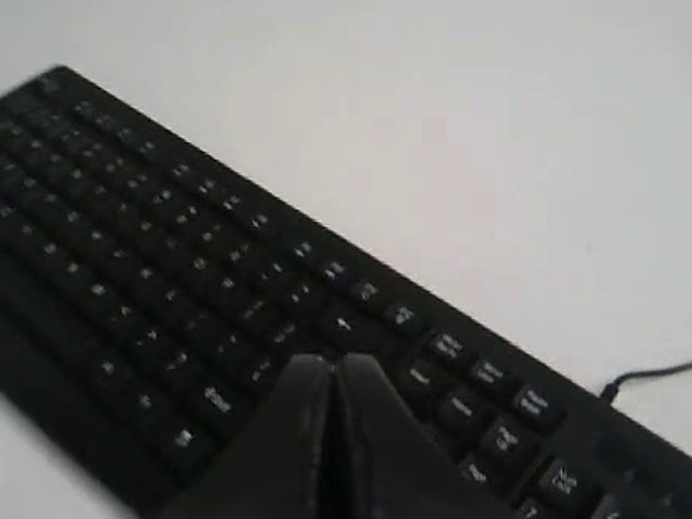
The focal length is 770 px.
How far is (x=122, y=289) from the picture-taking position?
33.2 centimetres

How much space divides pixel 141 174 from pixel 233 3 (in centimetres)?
19.7

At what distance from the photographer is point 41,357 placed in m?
0.31

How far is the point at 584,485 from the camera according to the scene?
0.27 metres

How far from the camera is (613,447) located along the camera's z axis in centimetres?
27.8

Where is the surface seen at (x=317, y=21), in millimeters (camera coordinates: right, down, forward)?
(-19, -158, 506)

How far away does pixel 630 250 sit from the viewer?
0.36 m

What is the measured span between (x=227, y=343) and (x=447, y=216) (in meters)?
0.13

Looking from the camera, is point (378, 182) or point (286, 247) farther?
point (378, 182)

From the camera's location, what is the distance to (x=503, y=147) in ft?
1.36

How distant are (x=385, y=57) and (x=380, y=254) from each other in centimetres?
16.5

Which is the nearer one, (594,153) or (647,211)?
(647,211)

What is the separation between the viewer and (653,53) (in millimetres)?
466

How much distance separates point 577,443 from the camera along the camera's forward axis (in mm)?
279

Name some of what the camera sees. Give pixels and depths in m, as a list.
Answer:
- keys (103, 222): 0.360 m

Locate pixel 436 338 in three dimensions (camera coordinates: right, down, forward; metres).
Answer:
(0.036, 0.031, 0.309)

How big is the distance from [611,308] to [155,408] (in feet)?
0.65

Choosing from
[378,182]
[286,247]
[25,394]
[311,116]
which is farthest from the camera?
[311,116]
